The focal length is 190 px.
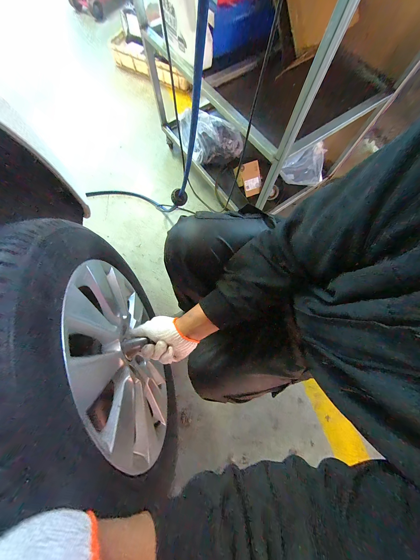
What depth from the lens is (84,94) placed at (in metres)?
1.46

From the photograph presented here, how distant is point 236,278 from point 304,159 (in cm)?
88.3

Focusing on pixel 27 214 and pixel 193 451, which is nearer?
pixel 27 214

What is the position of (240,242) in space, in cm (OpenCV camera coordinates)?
(6.3, -7.7, 38.1)

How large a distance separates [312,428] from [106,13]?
3341 millimetres

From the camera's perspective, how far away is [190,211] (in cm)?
103.1

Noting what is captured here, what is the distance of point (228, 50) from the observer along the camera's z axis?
68.1 cm

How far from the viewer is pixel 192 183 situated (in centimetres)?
99.6

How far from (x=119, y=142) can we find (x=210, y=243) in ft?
3.85

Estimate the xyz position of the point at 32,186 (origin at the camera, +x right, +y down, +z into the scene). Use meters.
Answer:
(-0.382, -0.202, 0.403)

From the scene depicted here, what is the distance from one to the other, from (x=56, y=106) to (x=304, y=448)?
2.65 meters

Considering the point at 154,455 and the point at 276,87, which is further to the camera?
the point at 276,87

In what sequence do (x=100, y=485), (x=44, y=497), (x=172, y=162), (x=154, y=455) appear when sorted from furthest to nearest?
(x=172, y=162), (x=154, y=455), (x=100, y=485), (x=44, y=497)

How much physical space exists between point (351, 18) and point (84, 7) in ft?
7.87

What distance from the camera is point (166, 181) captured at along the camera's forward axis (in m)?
1.11

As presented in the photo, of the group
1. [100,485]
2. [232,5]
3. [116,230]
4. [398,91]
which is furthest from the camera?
[116,230]

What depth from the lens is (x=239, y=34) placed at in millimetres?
602

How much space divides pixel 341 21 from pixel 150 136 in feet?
3.40

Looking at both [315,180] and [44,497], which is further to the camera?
[315,180]

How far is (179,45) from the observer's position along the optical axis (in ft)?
2.11

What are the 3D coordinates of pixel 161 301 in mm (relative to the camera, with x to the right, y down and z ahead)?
(-228, 102, 885)

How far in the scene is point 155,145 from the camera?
110.1cm

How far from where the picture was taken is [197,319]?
0.39 metres
